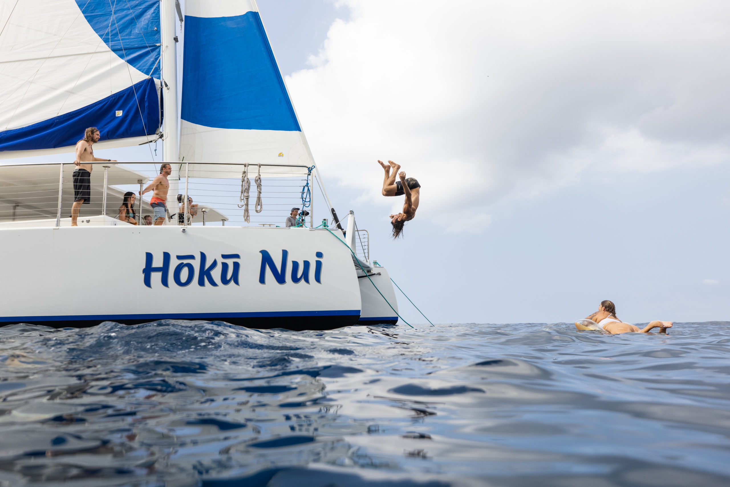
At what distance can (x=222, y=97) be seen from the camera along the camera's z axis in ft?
24.8

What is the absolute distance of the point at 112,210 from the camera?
7.68 meters

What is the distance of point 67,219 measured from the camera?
528 centimetres

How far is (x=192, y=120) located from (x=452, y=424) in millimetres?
7617

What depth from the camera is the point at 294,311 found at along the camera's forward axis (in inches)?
203

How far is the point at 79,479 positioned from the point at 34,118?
896 cm

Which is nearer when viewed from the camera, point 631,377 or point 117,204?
point 631,377

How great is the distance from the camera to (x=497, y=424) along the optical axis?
150 cm

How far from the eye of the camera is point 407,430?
1420mm

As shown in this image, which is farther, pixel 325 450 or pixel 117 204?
pixel 117 204

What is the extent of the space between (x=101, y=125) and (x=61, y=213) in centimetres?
174

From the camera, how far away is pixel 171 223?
6.52 meters

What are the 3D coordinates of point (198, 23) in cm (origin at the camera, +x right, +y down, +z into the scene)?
(-308, -406, 792)

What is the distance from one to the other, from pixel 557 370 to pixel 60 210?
18.3 feet

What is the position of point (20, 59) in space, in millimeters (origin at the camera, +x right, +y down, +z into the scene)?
(-6335, -3379, 7891)

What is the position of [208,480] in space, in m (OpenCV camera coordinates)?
(-0.38, 0.57, 1.04)

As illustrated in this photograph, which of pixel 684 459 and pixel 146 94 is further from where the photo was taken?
pixel 146 94

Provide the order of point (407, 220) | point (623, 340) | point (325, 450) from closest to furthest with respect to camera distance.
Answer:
point (325, 450), point (623, 340), point (407, 220)

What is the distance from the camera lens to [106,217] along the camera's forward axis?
17.1 feet

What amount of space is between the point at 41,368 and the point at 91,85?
7137mm

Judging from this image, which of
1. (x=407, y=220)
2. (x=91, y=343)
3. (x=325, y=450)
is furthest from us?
(x=407, y=220)

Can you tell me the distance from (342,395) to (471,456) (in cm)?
81

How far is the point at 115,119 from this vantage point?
25.2ft
